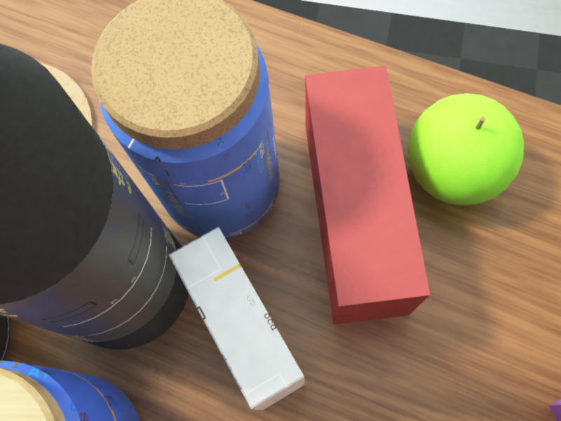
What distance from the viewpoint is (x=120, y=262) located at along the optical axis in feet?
0.774

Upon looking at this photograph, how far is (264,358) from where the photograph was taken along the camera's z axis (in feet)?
0.878

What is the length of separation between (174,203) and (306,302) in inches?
3.83

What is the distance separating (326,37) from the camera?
402 millimetres

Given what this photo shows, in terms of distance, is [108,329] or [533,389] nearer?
[108,329]

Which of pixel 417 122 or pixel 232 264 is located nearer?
pixel 232 264

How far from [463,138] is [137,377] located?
21.5 cm

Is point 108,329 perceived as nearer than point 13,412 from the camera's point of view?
No

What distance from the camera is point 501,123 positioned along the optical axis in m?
0.319

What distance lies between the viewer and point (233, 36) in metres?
0.242

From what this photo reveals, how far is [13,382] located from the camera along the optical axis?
22.9 cm

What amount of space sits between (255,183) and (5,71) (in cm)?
15.3

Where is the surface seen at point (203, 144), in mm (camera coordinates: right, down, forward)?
(-30, -26, 243)

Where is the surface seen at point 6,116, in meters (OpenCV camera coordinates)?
(-0.069, -0.024, 0.158)

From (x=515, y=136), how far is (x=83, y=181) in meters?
0.227

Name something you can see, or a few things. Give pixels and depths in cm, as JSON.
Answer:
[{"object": "block", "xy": [362, 196], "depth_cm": 30.2}, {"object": "jar", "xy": [191, 110], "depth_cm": 23.3}]

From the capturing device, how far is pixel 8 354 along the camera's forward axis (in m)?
0.347

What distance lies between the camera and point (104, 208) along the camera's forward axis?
20.7cm
